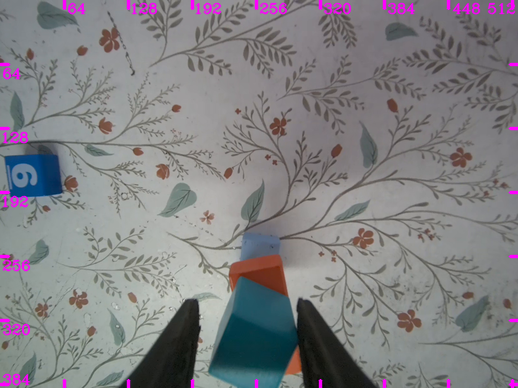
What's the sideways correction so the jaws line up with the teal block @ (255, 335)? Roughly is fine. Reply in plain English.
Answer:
4 mm to the right, approximately.
